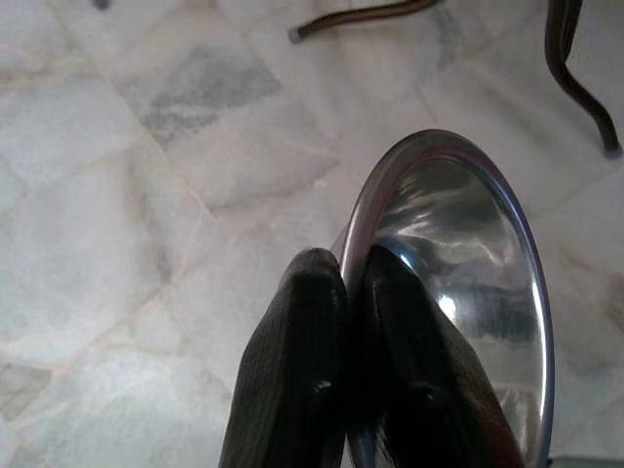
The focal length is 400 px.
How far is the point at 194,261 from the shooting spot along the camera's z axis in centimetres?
69.9

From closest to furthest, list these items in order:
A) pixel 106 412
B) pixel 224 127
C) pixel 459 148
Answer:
pixel 459 148, pixel 106 412, pixel 224 127

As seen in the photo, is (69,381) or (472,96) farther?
(472,96)

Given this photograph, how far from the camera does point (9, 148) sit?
726 millimetres

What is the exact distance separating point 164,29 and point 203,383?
68.5 centimetres

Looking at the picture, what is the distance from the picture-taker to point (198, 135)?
742mm

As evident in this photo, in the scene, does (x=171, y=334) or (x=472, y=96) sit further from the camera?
(x=472, y=96)

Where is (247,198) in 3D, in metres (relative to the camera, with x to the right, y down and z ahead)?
(-0.126, -0.065, 0.722)

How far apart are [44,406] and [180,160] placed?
0.471 m

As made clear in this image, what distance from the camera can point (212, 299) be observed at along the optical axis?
689 mm

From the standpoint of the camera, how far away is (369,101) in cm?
79.4

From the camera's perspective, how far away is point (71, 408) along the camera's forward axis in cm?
65.0

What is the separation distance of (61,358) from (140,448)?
20.0cm

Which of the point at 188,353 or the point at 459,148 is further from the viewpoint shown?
the point at 188,353

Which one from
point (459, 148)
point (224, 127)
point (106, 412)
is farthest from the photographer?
point (224, 127)

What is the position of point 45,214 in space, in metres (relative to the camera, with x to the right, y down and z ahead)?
(-0.486, -0.037, 0.704)

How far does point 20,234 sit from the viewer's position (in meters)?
0.697

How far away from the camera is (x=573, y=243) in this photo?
2.658ft

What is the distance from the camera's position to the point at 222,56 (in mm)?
783

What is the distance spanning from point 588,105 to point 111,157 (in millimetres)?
880

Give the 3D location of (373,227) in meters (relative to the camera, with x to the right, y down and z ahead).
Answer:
(0.013, -0.002, 0.092)

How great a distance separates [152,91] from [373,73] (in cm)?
43.8

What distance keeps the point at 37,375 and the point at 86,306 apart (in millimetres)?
133
